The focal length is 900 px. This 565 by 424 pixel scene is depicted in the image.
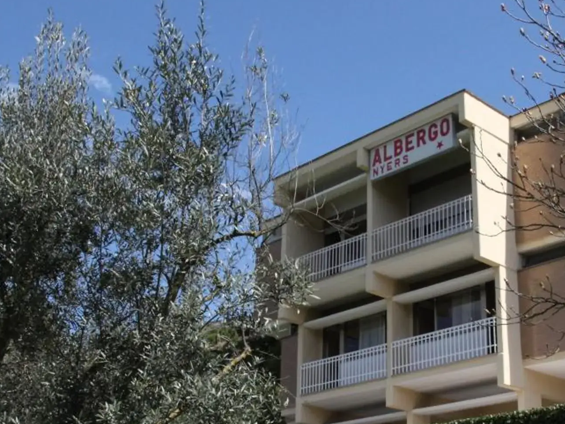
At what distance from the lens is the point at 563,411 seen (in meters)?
15.9

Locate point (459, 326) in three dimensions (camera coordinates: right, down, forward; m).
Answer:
(4.33, 2.79, 21.63)

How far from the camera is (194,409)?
19.2ft

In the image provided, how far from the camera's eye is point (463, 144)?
1005cm

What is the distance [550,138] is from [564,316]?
1404 centimetres

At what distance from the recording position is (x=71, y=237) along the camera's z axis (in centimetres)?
643

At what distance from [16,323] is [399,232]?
18.4 m

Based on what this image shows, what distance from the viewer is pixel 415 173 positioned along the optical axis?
26.3 m

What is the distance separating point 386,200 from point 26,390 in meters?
19.7

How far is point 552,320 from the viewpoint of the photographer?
68.5ft

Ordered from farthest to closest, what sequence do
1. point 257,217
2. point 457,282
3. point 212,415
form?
1. point 457,282
2. point 257,217
3. point 212,415

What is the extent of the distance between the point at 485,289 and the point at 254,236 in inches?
655

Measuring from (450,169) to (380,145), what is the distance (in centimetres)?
215

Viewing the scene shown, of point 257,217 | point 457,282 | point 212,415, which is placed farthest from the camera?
point 457,282

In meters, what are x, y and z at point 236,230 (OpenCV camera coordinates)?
(-0.34, 0.14, 6.87)

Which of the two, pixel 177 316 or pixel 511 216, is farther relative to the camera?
pixel 511 216

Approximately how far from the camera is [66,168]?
651cm

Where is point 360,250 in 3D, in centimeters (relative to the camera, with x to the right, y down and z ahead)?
(221, 108, 2525)

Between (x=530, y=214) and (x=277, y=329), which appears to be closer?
(x=277, y=329)

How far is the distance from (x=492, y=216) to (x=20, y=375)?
16.6 metres

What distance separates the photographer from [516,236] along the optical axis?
72.5ft

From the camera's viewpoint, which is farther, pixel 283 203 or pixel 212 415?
pixel 283 203

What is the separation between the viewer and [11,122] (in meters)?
7.11
